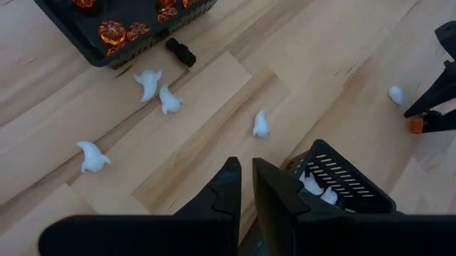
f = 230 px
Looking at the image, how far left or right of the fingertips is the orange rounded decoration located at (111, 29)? Left by 12.3 centimeters
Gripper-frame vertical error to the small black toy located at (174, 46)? Up by 5.5 centimeters
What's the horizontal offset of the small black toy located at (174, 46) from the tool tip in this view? Left by 6.6 centimeters
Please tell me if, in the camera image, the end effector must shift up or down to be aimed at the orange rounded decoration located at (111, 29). Up
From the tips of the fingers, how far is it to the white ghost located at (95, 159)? Approx. 15.5 centimeters
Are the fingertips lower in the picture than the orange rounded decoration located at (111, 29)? Yes
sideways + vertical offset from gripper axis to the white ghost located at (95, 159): Left by 12.6 centimeters / down by 3.7 centimeters
